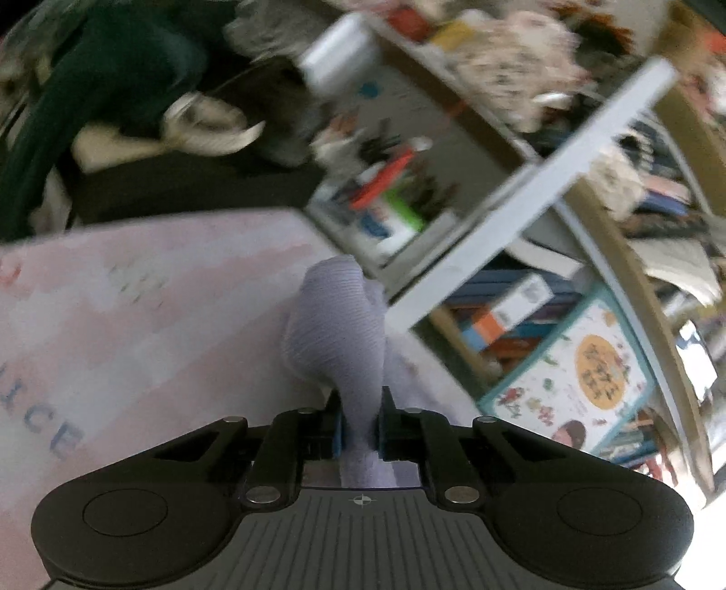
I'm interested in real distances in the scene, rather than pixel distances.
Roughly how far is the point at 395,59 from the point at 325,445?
67.9 cm

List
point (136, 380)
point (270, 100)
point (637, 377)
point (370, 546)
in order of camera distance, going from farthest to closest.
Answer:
point (637, 377) > point (270, 100) > point (136, 380) > point (370, 546)

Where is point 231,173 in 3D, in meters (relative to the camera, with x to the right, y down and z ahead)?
(-0.125, -0.132, 0.284)

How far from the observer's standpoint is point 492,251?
41.2 centimetres

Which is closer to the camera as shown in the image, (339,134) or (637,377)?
(637,377)

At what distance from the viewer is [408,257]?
517mm

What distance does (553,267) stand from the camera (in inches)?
17.27

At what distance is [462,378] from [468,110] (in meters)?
0.436

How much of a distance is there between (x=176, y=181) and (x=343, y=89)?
544 mm

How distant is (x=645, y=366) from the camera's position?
443 mm

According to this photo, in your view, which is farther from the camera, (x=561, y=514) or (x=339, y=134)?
(x=339, y=134)

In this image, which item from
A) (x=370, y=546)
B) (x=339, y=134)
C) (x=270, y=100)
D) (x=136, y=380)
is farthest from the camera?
(x=339, y=134)

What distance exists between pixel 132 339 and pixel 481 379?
1.529 feet

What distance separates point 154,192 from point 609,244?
0.577 meters

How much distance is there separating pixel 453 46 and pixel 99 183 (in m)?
0.489

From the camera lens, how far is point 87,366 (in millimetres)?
120

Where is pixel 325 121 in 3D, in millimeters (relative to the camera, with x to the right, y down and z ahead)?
(-44, -220, 344)

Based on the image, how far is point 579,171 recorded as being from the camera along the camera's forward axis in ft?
1.143

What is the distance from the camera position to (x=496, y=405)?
457 mm

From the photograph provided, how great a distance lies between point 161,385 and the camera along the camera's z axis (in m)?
0.149

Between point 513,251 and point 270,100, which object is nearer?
point 270,100

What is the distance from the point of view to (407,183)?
571mm

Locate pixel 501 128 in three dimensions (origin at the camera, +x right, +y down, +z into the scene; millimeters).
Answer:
(203, -273, 417)
